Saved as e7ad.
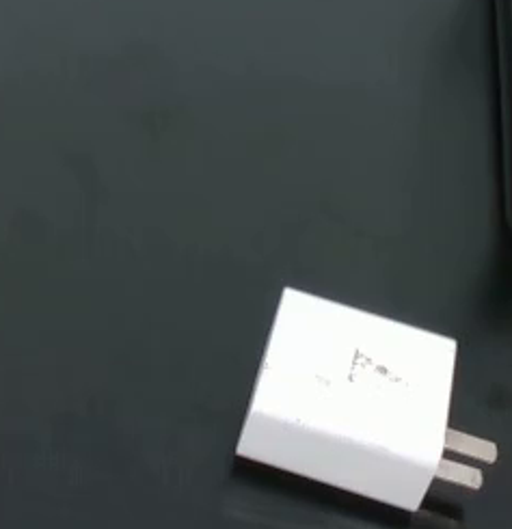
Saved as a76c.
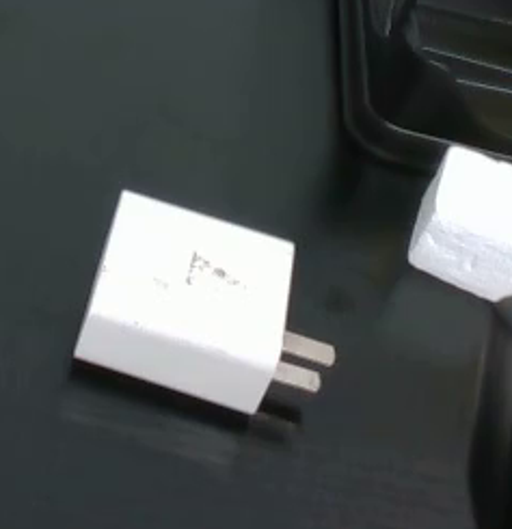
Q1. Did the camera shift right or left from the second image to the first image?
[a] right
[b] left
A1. b

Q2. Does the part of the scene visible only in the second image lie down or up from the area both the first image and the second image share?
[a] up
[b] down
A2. b

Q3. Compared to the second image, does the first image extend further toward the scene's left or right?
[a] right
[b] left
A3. b

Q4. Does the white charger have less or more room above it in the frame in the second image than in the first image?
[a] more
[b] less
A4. b

